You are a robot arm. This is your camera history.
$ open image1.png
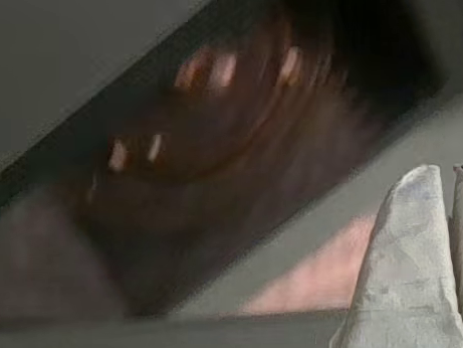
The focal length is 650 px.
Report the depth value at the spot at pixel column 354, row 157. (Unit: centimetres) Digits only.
47.5
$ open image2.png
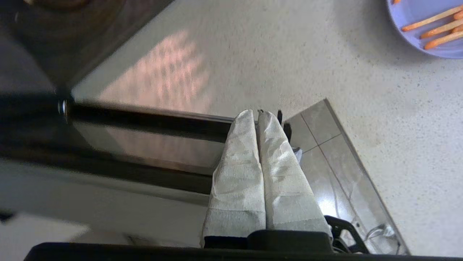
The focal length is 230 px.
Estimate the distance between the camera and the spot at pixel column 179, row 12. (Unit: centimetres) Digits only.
33.8
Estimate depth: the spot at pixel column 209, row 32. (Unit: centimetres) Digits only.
34.2
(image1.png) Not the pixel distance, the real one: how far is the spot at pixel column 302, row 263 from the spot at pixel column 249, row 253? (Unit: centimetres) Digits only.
4.6
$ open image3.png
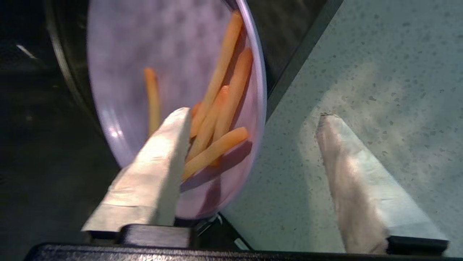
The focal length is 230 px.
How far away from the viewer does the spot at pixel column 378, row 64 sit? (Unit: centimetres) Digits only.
17.7
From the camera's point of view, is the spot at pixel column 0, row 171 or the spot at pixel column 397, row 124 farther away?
spot at pixel column 0, row 171
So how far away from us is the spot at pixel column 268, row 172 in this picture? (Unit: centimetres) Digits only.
26.5
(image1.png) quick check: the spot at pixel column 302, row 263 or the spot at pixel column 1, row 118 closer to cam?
spot at pixel column 1, row 118
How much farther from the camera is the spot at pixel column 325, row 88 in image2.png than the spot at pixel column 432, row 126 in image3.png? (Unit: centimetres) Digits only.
17.8
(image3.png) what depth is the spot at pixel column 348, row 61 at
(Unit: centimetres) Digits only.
18.7
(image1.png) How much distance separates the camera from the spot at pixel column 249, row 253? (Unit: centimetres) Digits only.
52.0
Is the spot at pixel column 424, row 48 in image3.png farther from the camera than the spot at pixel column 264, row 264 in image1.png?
no
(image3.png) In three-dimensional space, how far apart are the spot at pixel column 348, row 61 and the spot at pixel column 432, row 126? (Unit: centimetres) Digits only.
7.8
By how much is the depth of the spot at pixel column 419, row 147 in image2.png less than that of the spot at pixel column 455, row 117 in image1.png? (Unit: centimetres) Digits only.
9.1
